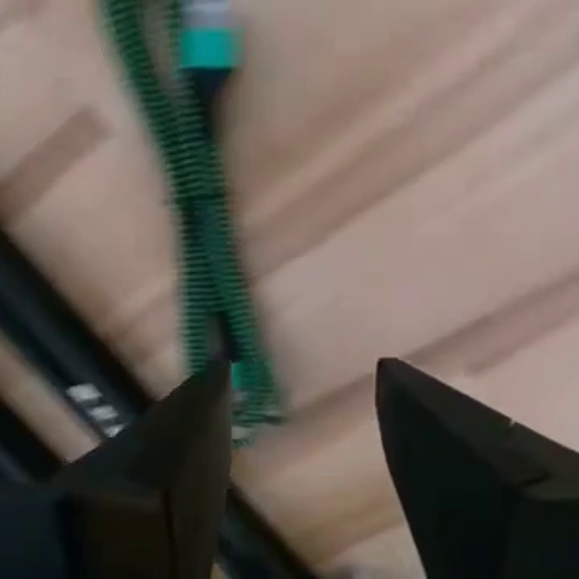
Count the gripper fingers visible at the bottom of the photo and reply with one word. Two
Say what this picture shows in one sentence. The picture shows a folded green braided cable on a wooden surface, seen from above between two dark gripper fingers and beside some long black objects.
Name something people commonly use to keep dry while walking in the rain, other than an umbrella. A raincoat
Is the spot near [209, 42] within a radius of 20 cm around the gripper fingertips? yes
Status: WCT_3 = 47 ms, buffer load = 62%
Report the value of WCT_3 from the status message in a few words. 47 ms
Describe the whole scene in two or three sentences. A bundled green braided cable with teal ends lies on a light wooden surface with darker strips in it. Long black bar-like objects run diagonally across the lower left, one with small white markings. Two dark gripper fingers reach in from the bottom, and the image is somewhat blurry.
